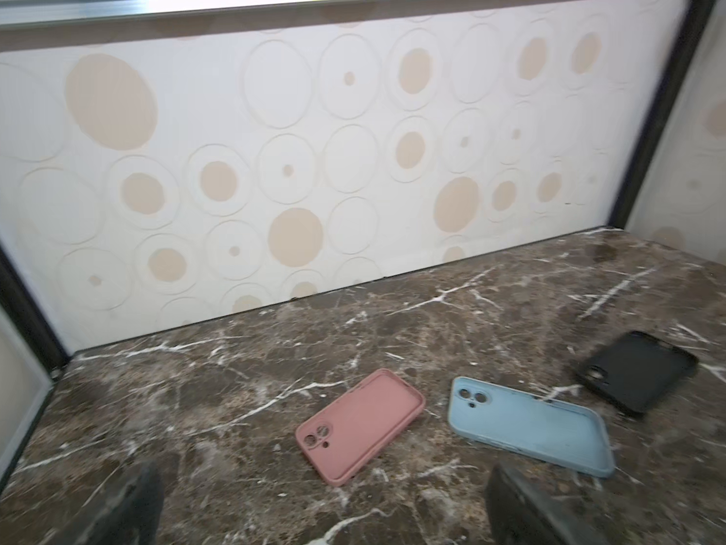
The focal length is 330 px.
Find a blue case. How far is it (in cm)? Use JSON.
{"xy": [528, 427], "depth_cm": 35.5}
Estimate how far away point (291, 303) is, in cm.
59.3
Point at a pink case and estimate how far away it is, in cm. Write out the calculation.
Location: (359, 427)
Endpoints: (310, 464), (407, 383)
Size in pixels = √((407 - 310)² + (464 - 383)²) = 126 px
True size ≈ 15.3 cm
Depth = focal length × true size / size in pixels = 330 × 15.3 / 126 = 40.1 cm
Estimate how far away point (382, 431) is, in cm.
36.8
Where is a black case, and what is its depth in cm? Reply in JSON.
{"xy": [636, 371], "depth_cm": 40.0}
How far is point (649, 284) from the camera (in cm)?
54.6
